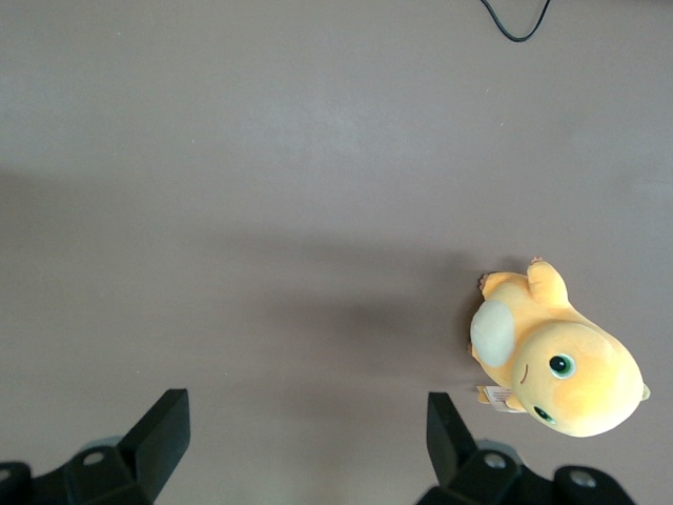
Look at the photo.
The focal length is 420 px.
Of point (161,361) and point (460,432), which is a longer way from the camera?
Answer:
point (161,361)
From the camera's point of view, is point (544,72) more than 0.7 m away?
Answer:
No.
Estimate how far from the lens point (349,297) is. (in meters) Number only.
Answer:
0.594
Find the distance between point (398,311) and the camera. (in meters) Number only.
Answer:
0.599
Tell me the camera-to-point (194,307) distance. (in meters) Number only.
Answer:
0.593
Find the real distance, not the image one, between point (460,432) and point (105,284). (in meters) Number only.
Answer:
0.592
